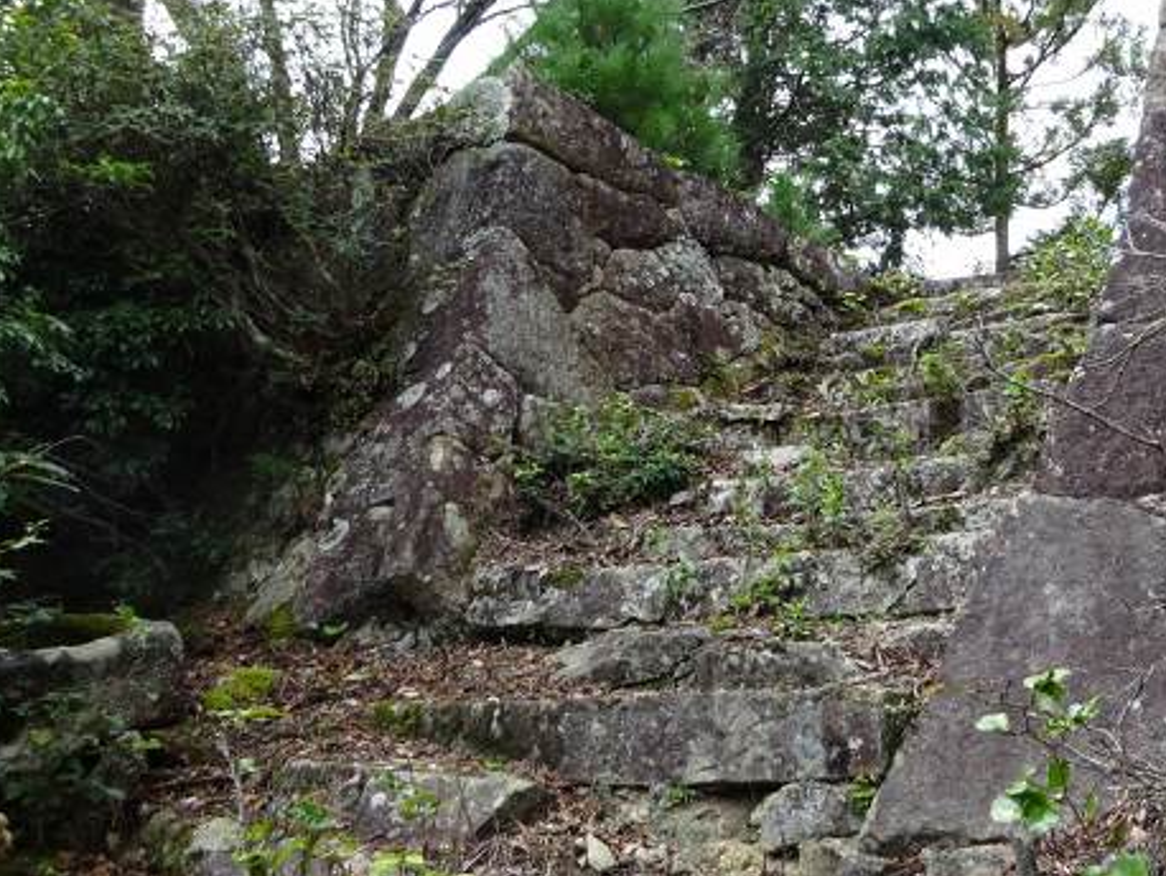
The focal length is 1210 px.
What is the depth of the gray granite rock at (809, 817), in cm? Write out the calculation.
Edges: (751, 825), (868, 796)
Actual span ~ 25.6 cm
Span in pixels = sqrt((868 - 751)**2 + (825 - 796)**2) = 121 px
Distance from the camera = focal length * actual span / span in pixels = 1210 * 25.6 / 121 = 256.0 cm
